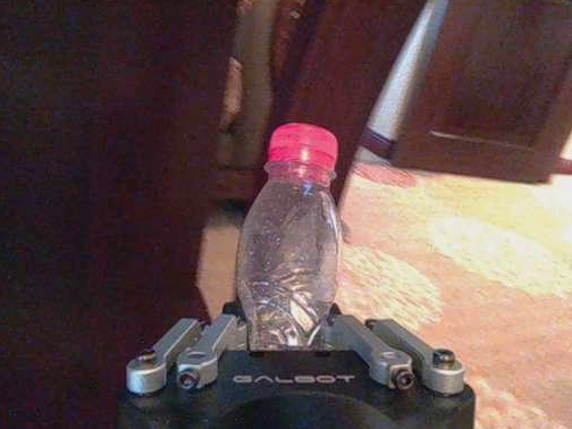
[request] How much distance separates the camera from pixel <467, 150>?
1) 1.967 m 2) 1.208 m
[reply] 1)
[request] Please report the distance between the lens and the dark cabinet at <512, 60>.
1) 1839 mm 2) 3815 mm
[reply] 1)
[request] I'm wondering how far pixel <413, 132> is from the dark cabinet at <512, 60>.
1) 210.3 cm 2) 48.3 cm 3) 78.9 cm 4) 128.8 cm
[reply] 2)
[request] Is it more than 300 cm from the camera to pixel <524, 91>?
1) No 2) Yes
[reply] 1)
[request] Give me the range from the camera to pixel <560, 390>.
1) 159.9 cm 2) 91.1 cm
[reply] 2)
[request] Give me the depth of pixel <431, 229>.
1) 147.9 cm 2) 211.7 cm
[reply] 1)
